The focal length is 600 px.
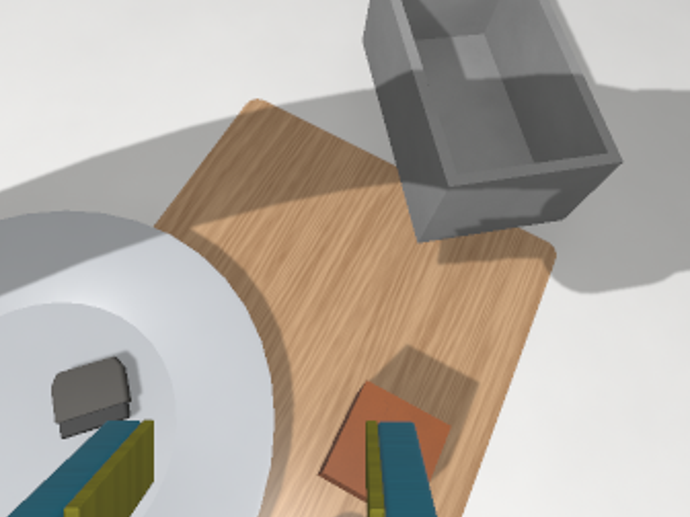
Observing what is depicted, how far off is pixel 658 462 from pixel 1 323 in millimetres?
367

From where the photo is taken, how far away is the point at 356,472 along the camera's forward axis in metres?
0.284

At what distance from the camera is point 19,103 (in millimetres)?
383

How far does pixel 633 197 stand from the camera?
403 mm

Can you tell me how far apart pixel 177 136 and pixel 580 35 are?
0.317 meters

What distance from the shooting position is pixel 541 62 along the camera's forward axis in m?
0.367

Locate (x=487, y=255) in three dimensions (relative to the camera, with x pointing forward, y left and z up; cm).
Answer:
(37.7, -9.0, 0.3)

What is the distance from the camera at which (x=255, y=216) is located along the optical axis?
37.1 centimetres

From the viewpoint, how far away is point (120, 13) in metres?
0.416

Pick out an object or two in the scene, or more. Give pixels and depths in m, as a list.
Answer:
- bin [481, 95]: 0.417 m
- plug [91, 396]: 0.315 m
- cube [352, 438]: 0.289 m

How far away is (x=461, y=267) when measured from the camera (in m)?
0.373

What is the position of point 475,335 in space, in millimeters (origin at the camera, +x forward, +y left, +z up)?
(359, -77, -44)

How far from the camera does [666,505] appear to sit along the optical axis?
33.8 centimetres
